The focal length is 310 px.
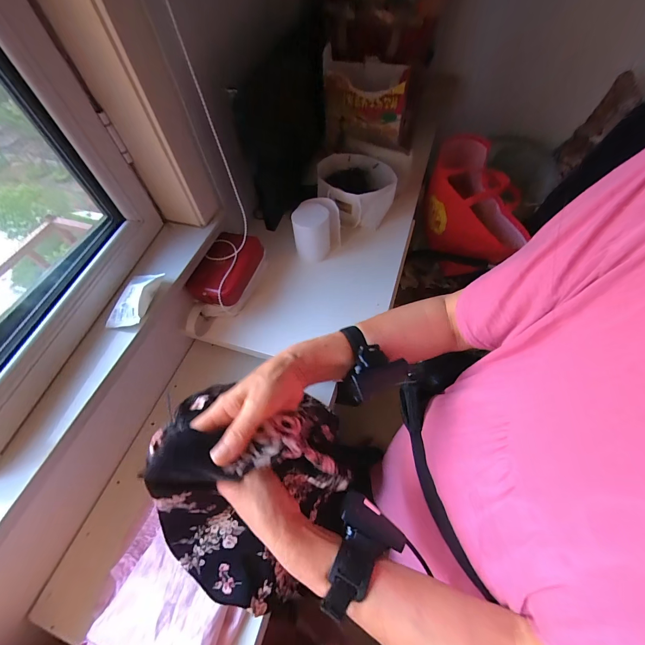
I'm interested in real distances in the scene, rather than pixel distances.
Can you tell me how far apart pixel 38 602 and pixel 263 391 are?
667mm

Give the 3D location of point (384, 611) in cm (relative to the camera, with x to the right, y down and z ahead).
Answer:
(5.4, 25.2, 27.0)

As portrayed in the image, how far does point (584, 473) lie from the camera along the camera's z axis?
210 mm

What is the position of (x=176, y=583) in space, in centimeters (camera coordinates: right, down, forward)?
(-24.1, 43.0, 51.0)

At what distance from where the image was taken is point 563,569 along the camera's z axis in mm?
214

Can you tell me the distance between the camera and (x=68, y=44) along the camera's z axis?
48.2 centimetres

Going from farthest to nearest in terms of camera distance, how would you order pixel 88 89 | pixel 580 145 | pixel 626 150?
pixel 580 145 > pixel 626 150 > pixel 88 89

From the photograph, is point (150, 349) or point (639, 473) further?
point (150, 349)

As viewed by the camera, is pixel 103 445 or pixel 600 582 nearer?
pixel 600 582

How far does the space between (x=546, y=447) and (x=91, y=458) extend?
0.784m

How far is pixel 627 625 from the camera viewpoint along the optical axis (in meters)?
0.176

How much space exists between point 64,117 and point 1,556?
740 mm

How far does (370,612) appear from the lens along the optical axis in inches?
10.77

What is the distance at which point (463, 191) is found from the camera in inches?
36.61

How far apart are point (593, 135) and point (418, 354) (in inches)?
38.63

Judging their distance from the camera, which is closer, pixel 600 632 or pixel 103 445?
pixel 600 632

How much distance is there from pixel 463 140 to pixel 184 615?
4.003 ft

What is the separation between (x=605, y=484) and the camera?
0.646 feet

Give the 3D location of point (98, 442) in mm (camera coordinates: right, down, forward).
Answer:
(-472, 253, 652)

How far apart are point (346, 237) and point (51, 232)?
118.7 cm

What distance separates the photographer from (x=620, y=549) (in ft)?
0.607

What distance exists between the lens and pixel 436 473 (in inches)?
14.42

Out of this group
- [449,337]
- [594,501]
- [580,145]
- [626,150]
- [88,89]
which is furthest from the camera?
[580,145]
